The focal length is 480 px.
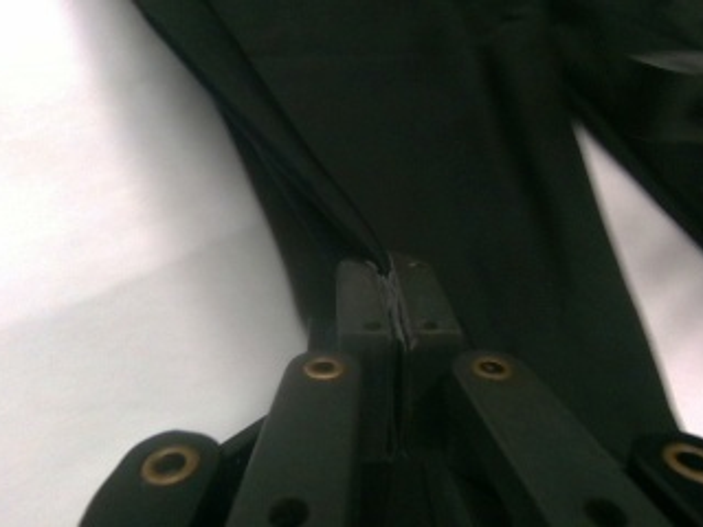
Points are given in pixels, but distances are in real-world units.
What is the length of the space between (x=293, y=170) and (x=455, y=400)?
0.08 metres

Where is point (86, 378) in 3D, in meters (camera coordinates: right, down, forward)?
(-0.066, 0.029, 0.115)

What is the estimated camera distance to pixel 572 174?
21.0 cm

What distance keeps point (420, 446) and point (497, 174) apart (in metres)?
0.14

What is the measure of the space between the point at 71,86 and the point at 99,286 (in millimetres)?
67

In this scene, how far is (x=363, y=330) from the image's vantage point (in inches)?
3.20

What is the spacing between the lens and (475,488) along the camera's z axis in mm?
69

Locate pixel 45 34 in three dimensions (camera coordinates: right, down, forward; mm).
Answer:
(-98, -74, 147)

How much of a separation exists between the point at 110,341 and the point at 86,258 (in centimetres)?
2.4

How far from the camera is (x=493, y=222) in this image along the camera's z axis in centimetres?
18.7

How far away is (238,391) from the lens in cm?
12.7

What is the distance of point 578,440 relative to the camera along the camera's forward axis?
58 mm

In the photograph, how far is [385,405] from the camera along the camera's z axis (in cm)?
8.0

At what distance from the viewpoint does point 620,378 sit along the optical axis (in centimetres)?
18.1

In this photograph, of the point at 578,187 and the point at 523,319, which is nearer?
the point at 523,319

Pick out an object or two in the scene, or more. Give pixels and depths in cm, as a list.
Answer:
- trousers [484, 143]: 20.2 cm

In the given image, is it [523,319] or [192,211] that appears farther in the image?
[523,319]

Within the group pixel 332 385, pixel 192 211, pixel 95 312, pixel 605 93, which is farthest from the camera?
pixel 605 93
